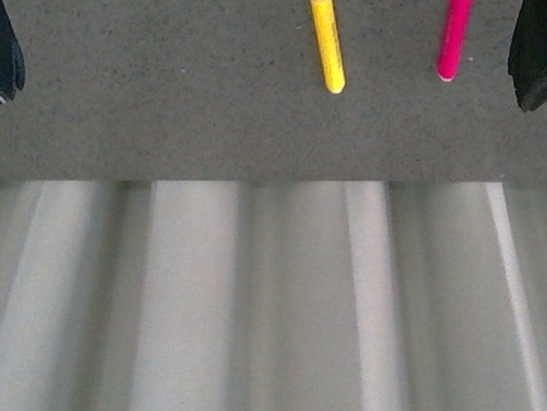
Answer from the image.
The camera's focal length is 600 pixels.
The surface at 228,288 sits 599 mm from the camera.
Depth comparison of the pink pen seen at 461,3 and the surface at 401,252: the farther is the surface at 401,252.
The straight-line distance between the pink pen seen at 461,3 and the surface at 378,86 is 111 mm.
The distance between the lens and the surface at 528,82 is 92 mm.
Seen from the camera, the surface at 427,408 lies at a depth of 551 mm.
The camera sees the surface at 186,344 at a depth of 552 mm.
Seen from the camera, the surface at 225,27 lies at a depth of 467 mm.
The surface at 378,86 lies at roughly 517 mm from the camera.
